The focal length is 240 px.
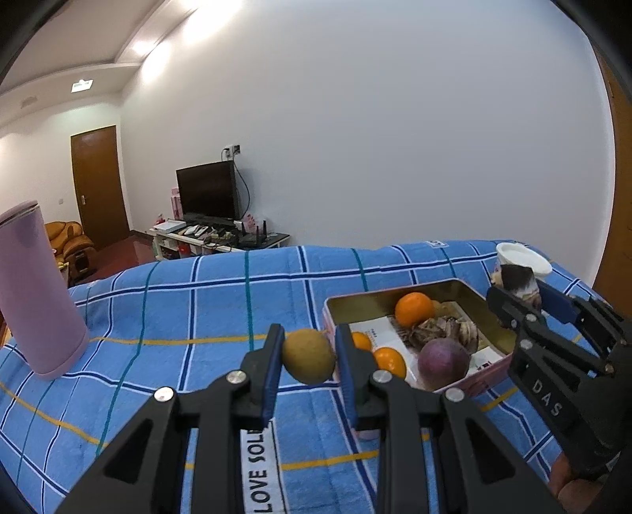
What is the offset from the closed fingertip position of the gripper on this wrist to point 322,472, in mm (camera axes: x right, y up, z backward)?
(10, -116, -4)

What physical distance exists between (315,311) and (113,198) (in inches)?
176.27

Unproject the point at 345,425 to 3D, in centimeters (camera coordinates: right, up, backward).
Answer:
(3.1, -13.2, -17.4)

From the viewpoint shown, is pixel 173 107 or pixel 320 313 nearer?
pixel 320 313

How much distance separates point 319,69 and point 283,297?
4.685 ft

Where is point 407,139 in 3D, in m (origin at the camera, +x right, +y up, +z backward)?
(0.497, 0.663, -1.024)

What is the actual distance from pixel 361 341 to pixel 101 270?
3450mm

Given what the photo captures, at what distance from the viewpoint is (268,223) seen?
1709mm

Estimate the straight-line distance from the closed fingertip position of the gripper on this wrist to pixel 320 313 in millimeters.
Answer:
177

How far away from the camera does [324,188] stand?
54.33 inches

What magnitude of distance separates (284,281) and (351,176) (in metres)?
1.124

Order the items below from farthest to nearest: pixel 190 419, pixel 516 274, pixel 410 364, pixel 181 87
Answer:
pixel 181 87
pixel 410 364
pixel 516 274
pixel 190 419

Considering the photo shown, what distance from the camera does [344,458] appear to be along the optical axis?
0.144 meters

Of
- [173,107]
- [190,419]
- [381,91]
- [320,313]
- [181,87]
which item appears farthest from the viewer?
[173,107]

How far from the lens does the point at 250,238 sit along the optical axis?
59.44 inches

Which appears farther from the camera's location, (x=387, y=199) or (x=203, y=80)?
(x=203, y=80)

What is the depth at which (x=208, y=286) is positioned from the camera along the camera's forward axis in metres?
0.308

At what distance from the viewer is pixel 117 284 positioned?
0.978 feet

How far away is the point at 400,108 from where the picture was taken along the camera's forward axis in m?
0.965

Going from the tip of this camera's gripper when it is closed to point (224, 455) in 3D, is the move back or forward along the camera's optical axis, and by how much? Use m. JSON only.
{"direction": "back", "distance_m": 0.088}

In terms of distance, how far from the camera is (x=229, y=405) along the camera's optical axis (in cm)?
6.2

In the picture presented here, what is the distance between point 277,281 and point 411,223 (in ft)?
3.586

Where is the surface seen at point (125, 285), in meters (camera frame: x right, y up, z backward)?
(-0.287, -0.023, -0.297)

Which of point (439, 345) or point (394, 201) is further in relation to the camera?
point (394, 201)

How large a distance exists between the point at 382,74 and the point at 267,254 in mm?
1240

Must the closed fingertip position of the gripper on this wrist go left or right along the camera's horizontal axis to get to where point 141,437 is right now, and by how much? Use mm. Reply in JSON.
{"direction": "left", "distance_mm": 48}

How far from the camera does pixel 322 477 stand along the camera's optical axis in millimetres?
130
